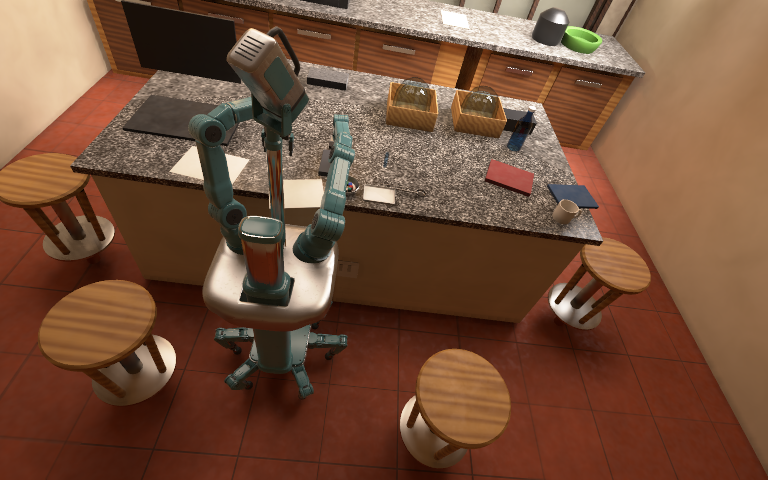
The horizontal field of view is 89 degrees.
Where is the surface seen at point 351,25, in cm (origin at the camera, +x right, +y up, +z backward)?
(-29.2, 192.6, -350.9)

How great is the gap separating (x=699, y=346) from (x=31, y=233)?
15.325 ft

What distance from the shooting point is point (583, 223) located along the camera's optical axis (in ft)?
6.851

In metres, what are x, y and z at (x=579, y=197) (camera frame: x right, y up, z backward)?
(1.104, 0.240, -2.206)

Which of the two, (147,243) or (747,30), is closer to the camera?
(147,243)

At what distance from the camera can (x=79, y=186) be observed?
2.008m

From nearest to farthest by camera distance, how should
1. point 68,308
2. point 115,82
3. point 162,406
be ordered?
1. point 68,308
2. point 162,406
3. point 115,82

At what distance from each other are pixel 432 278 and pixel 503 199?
0.626 m

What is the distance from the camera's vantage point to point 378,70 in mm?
3779

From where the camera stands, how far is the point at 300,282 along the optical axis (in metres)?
1.547

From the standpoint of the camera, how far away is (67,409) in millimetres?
1946

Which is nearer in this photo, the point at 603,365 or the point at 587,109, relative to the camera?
the point at 603,365

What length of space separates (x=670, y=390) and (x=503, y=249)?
1.591 meters

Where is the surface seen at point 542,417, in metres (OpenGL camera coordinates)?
(0.934, -1.046, -2.302)

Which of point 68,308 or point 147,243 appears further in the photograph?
point 147,243

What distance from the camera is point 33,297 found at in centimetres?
229.1

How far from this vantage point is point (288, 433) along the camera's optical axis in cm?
203.2

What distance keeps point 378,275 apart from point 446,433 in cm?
105.3

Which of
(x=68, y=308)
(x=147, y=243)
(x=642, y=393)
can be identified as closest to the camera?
(x=68, y=308)

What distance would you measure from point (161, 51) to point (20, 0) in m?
1.908

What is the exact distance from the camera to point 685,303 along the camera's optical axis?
2979 millimetres

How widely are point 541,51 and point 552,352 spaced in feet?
8.754

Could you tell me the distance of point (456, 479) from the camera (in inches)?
79.37
